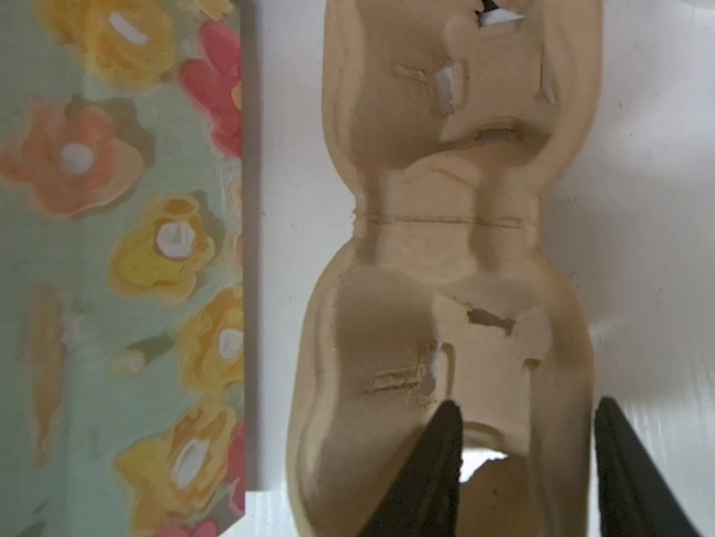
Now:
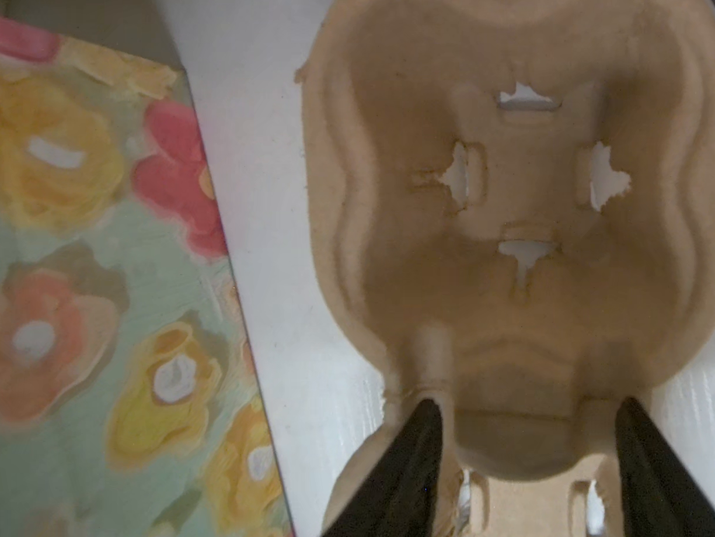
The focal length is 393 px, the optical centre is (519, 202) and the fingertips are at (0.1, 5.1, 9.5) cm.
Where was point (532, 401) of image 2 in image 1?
[446, 208]
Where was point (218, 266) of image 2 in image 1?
[232, 164]
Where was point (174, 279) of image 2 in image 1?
[194, 160]
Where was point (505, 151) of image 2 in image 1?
[482, 62]
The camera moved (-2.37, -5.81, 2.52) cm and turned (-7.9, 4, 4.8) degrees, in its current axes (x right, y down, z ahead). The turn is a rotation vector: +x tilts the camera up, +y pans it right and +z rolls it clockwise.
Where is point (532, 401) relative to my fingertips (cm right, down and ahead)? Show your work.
Same point in image 1: (446, 208)
Lens distortion: small
Without the rotation = (446, 208) rotated by (7.9, -4, -4.8) degrees = (415, 161)
Parallax in y = 161 - 401 = -240 px
Pixels from centre = 161 - 202 = -41 px
Depth = (focal length * move down - pixels from centre * move ahead) / parallax = (393 * (-5.81) - (-41) * 2.52) / (-240) = (-2283.33 - (-103.32)) / (-240) = -2180.01 / (-240) = 9.1 cm
Right of the camera ≈ 0.3 cm
Down from the camera ≈ 4.3 cm
From the fingertips = (right, down, depth) - fingertips = (0.3, 4.3, 9.1) - (0.1, 5.1, 9.5) = (0.2, -0.8, -0.4) cm
Is that point where the fingertips would close? yes
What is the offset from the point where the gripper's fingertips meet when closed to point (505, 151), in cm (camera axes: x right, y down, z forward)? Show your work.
Same point in image 1: (482, 62)
Lens distortion: small
Without the rotation = (482, 62) rotated by (7.9, -4, -4.8) degrees = (436, 1)
Parallax in y = 1 - 151 = -150 px
Pixels from centre = 1 - 202 = -201 px
Depth = (focal length * move down - pixels from centre * move ahead) / parallax = (393 * (-5.81) - (-201) * 2.52) / (-150) = (-2283.33 - (-506.52)) / (-150) = -1776.81 / (-150) = 11.8 cm
Right of the camera = (x - centre x) * depth / focal length = (505 - 519) * 11.8 / 393 = -0.4 cm
Down from the camera = (y - centre y) * depth / focal length = (151 - 202) * 11.8 / 393 = -1.5 cm
From the fingertips = (right, down, depth) - fingertips = (-0.4, -1.5, 11.8) - (0.1, 5.1, 9.5) = (-0.5, -6.6, 2.3) cm
Is that point where the fingertips would close? no
